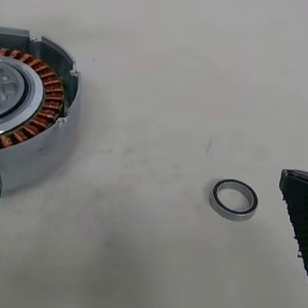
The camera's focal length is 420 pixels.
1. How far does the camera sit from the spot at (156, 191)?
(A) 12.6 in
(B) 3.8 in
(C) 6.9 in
(C) 6.9 in
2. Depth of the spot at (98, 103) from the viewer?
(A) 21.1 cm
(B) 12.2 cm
(A) 21.1 cm
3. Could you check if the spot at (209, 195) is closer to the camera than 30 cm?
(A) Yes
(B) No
(A) Yes
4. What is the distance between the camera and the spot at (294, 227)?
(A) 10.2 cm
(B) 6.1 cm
(A) 10.2 cm
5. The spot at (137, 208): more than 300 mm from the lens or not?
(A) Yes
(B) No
(B) No
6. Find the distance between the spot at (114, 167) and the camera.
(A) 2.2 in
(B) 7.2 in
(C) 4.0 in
(B) 7.2 in
